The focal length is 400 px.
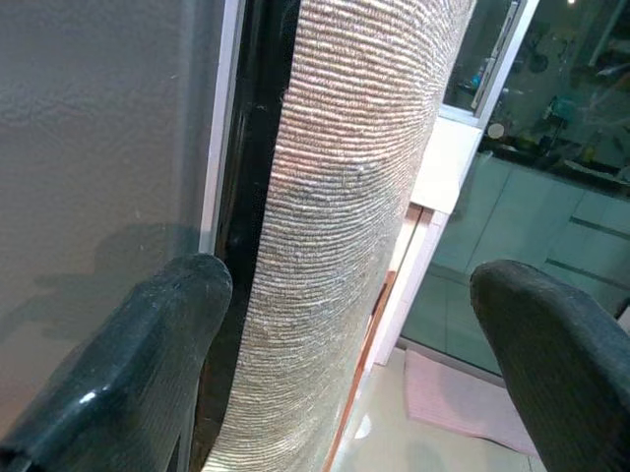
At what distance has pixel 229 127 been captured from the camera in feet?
0.32

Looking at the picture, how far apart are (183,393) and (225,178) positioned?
0.05m

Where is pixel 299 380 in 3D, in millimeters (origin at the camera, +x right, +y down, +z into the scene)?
(-8, 56, 158)

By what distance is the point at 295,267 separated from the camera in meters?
0.12

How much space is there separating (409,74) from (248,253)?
0.219 ft

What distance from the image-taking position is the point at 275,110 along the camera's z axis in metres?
0.09

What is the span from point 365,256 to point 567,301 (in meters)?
0.07

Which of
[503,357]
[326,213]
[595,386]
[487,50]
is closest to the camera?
[595,386]

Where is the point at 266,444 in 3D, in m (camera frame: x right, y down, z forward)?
(-0.023, 0.090, 0.173)

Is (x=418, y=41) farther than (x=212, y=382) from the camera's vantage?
No

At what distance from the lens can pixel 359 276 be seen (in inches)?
5.65

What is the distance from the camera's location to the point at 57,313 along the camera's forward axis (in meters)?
0.15

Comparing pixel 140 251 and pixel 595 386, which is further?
pixel 140 251

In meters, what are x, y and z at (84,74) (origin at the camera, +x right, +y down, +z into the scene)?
(-0.062, -0.043, 0.104)

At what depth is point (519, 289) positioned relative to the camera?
0.270 ft

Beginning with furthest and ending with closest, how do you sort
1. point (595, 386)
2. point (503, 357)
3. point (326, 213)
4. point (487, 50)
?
point (487, 50)
point (326, 213)
point (503, 357)
point (595, 386)

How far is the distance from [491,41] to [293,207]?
1.03 m

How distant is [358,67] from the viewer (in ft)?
0.31

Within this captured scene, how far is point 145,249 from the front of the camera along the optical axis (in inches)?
4.95

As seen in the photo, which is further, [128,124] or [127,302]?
[128,124]

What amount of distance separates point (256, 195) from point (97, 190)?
2.04 inches

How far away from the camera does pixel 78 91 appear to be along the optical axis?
10.7 cm
